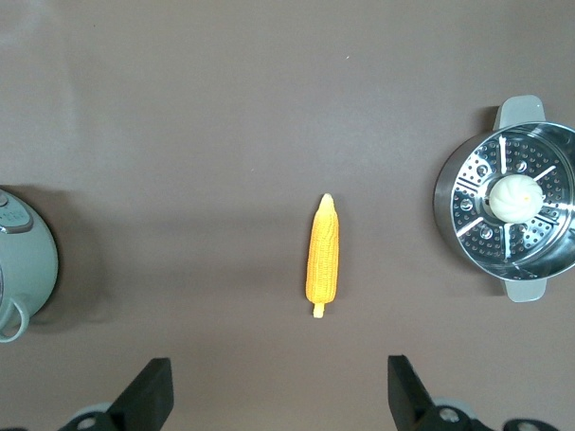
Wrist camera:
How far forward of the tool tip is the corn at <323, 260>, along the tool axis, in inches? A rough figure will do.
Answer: 17 in
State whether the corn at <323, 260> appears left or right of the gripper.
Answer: right
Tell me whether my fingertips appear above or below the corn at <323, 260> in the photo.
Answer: below
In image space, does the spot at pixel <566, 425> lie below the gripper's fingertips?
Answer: yes
